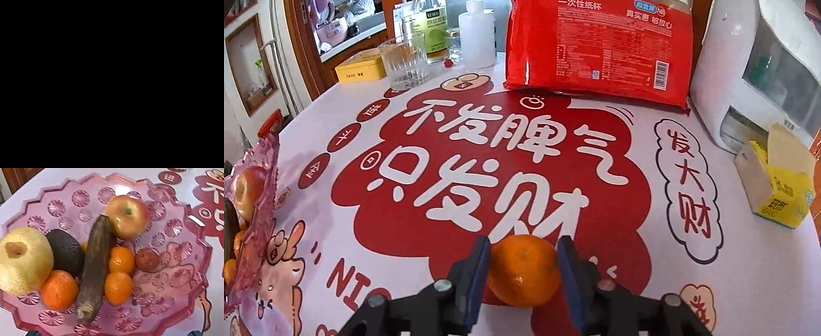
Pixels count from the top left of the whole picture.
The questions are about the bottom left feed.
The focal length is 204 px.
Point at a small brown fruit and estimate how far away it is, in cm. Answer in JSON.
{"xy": [146, 260], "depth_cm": 26.0}
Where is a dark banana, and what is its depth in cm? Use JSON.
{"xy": [94, 267], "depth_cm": 24.1}
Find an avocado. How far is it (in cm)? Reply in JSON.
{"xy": [64, 251], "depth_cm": 23.9}
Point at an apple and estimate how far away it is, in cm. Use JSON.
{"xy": [127, 217], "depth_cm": 26.0}
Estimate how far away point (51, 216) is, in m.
0.30
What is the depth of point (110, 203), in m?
0.27
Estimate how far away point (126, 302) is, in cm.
25.0
